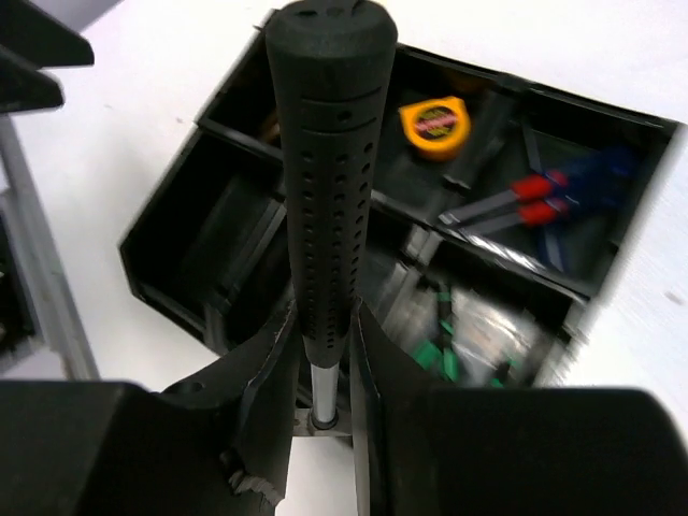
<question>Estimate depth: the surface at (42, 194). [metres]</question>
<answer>Maybe 0.53 m.</answer>
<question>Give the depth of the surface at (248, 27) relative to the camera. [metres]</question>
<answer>It's about 0.52 m away.</answer>
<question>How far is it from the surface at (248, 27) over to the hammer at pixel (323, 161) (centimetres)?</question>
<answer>The distance is about 53 cm.</answer>
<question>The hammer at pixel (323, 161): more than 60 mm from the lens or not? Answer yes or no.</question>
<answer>Yes.</answer>
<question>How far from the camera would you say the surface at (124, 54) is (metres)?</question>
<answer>0.56 m.</answer>
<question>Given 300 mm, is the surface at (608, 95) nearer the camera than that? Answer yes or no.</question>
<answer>No.</answer>
